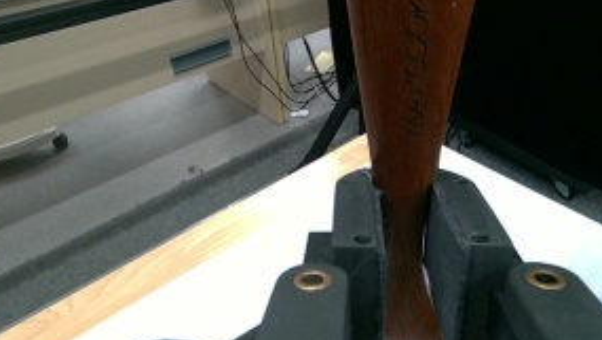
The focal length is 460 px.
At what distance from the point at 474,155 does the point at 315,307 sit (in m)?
1.712

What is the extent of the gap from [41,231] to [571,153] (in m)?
1.585

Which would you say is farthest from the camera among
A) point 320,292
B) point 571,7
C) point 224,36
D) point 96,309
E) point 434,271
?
point 224,36

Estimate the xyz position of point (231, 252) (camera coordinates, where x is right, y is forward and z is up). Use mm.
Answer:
(-75, 516, -91)

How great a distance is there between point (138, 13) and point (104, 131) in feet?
2.249

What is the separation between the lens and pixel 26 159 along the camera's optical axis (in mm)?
1761

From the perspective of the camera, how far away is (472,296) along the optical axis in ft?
0.244

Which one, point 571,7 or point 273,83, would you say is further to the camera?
point 273,83

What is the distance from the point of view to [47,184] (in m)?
1.629

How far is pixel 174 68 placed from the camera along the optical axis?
1.456m

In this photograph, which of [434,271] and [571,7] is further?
[571,7]

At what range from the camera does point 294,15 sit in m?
1.600

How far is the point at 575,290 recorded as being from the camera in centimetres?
6.1

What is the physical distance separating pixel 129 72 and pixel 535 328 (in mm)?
1454

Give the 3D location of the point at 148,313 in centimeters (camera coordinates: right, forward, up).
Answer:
(-14.7, 46.3, -14.1)

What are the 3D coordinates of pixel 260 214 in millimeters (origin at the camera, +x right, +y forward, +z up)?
(-48, 574, -55)

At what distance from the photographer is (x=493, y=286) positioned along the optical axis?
0.073 m

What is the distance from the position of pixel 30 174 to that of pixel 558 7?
1.728 metres

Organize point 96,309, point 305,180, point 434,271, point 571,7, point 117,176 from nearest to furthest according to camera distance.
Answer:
point 434,271, point 96,309, point 305,180, point 571,7, point 117,176

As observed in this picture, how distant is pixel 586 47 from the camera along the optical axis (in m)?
1.080

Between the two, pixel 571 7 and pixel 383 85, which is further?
pixel 571 7

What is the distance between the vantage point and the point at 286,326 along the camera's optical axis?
2.37 inches

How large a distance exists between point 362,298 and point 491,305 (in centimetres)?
2.2
